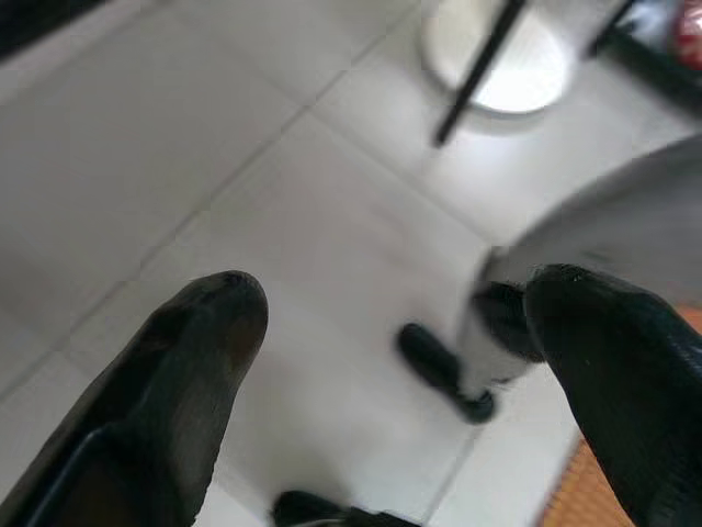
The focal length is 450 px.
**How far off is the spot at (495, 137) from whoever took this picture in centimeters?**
about 86.7 cm

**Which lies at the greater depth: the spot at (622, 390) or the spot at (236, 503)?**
the spot at (236, 503)

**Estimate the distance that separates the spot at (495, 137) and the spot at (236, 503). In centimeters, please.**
about 76.3 cm

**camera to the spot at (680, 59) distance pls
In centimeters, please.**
about 94.4 cm

